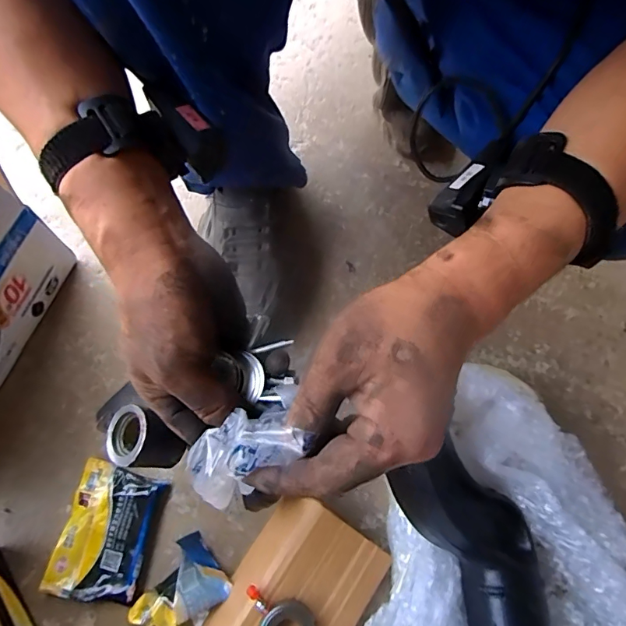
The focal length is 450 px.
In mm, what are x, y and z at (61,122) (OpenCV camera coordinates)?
(-141, -107, 252)

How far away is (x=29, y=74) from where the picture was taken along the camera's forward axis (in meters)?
0.25

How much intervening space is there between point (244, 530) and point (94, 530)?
141mm

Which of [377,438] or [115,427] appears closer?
[377,438]

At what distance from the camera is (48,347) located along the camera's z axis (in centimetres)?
49.8

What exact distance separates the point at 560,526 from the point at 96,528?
425 millimetres

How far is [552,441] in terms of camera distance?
1.317 ft

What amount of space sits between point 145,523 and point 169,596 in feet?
0.22

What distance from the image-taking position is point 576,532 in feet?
1.29

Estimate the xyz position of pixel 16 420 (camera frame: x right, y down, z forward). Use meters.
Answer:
(-0.309, 0.112, 0.468)

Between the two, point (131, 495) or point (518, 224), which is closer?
point (518, 224)

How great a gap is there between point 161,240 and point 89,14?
0.13 meters

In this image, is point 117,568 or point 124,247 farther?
point 117,568

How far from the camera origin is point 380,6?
20.45 inches

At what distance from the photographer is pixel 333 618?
1.320 ft

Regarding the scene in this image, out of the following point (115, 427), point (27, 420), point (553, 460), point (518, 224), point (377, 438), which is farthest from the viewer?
point (27, 420)

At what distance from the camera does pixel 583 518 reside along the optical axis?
40.1cm

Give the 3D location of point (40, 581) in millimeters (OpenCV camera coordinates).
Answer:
(-253, 250, 418)

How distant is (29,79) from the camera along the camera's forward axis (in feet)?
0.82

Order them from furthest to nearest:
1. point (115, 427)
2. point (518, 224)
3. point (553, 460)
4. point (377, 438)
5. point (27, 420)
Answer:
point (27, 420) → point (553, 460) → point (115, 427) → point (518, 224) → point (377, 438)

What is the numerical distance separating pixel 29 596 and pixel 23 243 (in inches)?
13.15

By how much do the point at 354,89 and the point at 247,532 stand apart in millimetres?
583

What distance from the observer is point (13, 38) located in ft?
0.81
